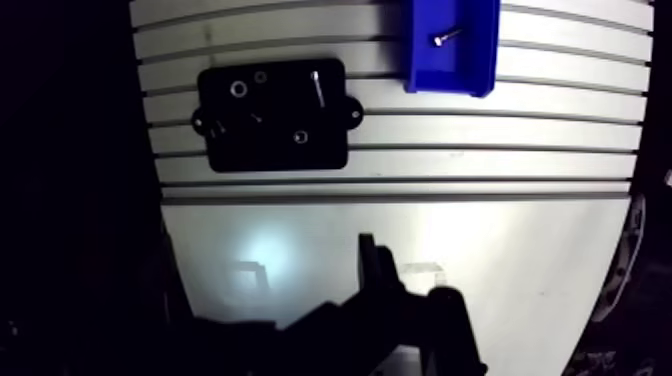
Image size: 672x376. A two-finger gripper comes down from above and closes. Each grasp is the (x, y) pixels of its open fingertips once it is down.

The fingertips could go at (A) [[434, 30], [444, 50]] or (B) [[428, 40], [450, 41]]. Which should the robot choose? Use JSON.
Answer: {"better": "A", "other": "finger_hits_object"}

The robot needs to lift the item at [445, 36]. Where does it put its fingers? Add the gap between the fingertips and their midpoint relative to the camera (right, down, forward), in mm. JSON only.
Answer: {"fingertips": [[435, 28], [450, 47]], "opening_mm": 32, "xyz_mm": [143, -207, 450]}

